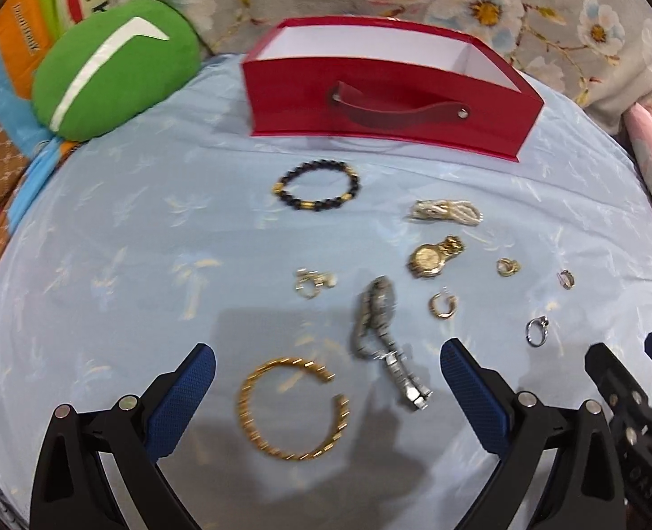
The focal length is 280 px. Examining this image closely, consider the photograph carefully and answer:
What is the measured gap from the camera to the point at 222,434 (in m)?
0.125

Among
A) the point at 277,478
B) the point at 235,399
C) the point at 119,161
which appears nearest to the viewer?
the point at 277,478

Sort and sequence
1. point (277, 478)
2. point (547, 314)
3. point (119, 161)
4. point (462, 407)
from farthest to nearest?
point (119, 161) → point (547, 314) → point (277, 478) → point (462, 407)

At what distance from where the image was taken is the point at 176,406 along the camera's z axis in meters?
0.073

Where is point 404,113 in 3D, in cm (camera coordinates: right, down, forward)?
(7.0, -13.5, 21.3)

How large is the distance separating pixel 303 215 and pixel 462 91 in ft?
0.656

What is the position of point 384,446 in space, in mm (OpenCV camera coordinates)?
(31, 97, 122)

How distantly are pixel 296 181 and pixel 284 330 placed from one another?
0.428ft

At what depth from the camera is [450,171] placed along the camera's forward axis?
0.239 metres

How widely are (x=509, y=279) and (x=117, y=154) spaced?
481mm

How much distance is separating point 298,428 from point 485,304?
143mm

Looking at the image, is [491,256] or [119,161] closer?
[491,256]

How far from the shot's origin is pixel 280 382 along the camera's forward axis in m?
0.143

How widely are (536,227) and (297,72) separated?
0.270 meters

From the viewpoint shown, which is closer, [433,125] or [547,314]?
[547,314]

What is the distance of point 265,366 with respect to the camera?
0.480 feet

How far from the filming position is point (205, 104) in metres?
0.336

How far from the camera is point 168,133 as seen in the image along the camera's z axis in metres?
0.297

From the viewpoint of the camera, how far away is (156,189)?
234mm

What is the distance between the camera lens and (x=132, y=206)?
0.223 meters

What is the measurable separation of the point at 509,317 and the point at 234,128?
1.102 ft

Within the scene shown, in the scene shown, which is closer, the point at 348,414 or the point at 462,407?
the point at 462,407

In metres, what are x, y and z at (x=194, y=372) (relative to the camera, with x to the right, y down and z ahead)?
(-0.049, 0.041, 0.090)
